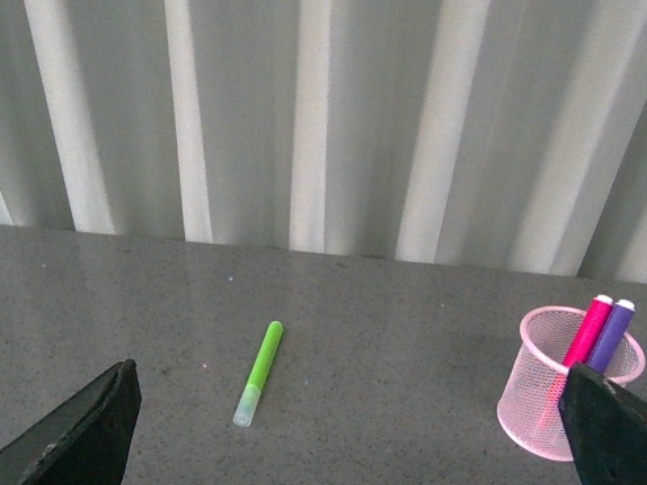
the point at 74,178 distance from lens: 0.67 metres
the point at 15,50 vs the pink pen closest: The pink pen
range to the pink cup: 0.41 metres
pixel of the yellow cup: No yellow cup in view
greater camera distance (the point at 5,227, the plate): No plate in this image
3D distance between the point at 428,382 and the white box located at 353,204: Not in the image
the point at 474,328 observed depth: 0.58 metres
